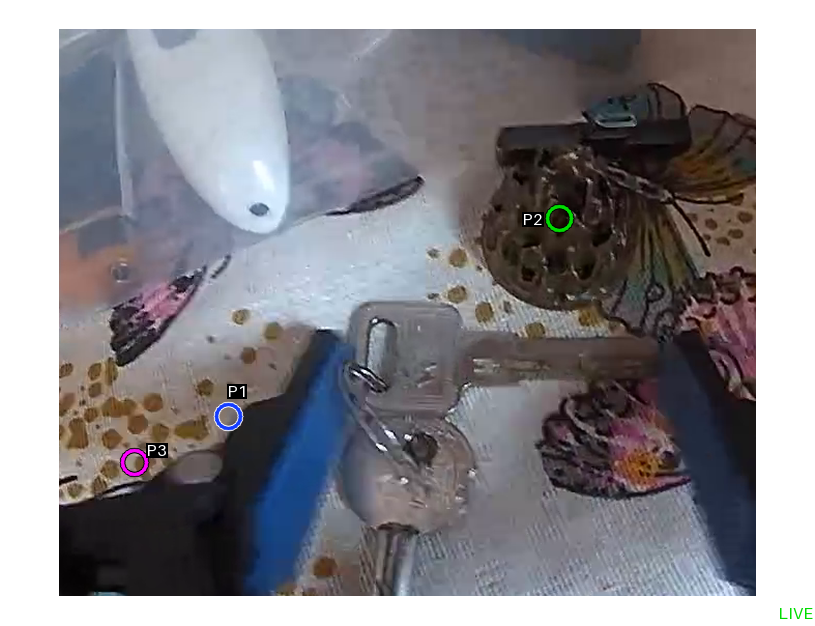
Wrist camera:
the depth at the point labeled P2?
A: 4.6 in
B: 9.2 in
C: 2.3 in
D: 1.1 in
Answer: A
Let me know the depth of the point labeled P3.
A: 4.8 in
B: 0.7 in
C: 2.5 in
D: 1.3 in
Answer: A
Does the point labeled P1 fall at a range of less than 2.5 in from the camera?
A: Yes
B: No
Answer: B
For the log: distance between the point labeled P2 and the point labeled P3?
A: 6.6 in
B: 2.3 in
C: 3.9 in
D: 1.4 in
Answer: C
